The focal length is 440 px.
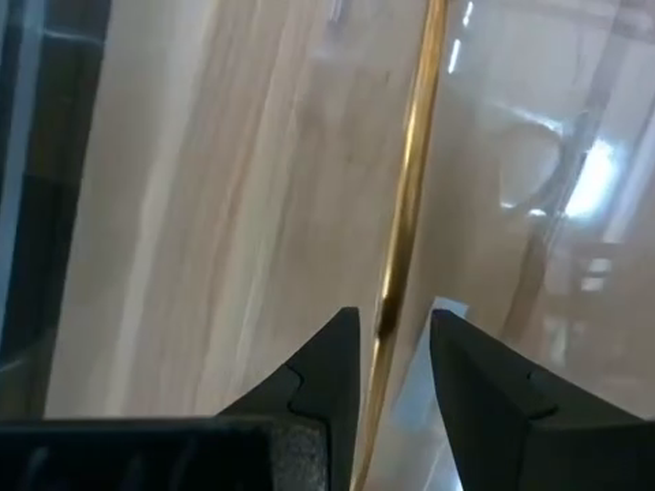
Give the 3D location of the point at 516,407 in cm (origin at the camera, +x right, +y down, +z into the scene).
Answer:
(2.7, 2.3, 6.0)

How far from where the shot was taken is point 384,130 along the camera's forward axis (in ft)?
0.39

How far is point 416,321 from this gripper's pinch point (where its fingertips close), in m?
0.02

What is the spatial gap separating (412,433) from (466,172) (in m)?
0.08

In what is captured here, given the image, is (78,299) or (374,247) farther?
(78,299)

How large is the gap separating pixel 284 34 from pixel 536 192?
0.08 meters

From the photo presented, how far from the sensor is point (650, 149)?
0.341 feet

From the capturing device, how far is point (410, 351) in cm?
12.5

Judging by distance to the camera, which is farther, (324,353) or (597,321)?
(597,321)

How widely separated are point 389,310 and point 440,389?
35 mm

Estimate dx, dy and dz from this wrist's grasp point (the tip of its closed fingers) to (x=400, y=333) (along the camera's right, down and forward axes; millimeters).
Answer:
(4, 5, 17)

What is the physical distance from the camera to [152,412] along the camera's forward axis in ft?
0.49

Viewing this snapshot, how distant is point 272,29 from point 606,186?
0.10m

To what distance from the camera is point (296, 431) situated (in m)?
0.04

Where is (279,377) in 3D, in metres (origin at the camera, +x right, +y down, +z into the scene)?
(-0.007, 0.021, 0.070)

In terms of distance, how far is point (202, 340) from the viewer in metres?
0.14

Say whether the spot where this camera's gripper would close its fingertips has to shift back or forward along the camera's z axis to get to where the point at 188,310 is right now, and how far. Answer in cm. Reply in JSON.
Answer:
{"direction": "forward", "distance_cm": 3.2}

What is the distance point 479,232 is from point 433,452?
0.07 metres

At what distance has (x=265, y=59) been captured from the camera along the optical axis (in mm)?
124

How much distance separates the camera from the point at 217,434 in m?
0.04

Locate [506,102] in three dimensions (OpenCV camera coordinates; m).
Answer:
(0.046, -0.037, 0.111)

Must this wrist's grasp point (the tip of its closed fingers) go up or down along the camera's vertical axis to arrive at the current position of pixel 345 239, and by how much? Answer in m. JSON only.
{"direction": "up", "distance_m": 0.022}

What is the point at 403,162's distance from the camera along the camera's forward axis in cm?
11.9

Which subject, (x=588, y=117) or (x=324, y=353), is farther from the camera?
(x=588, y=117)

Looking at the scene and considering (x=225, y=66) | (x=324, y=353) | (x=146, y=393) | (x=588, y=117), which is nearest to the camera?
(x=324, y=353)

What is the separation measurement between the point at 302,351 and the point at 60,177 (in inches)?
4.18

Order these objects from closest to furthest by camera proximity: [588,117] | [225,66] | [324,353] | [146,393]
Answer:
[324,353] < [588,117] < [225,66] < [146,393]
